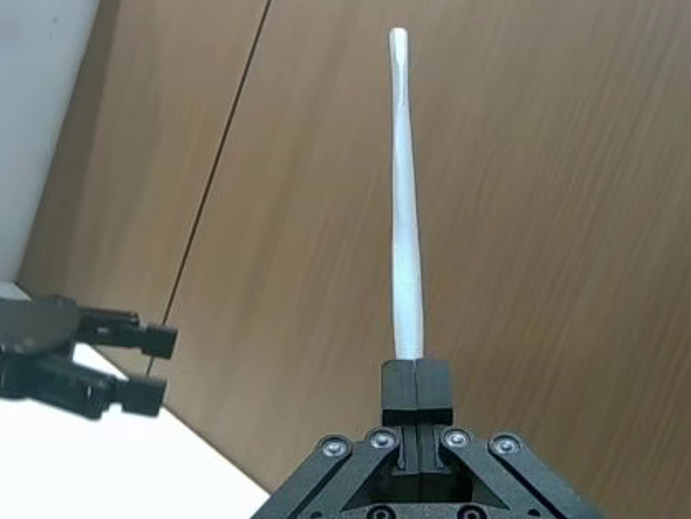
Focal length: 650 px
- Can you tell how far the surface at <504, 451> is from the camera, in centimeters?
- Close to 14.7 cm.
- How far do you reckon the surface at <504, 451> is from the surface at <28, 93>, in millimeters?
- roughly 1283 mm
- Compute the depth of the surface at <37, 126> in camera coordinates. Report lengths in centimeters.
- About 124.4 cm.
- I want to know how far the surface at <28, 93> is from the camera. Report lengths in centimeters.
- Close to 121.8 cm.
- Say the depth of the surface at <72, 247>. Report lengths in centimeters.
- About 114.4 cm from the camera.
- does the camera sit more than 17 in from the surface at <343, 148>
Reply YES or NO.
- YES.
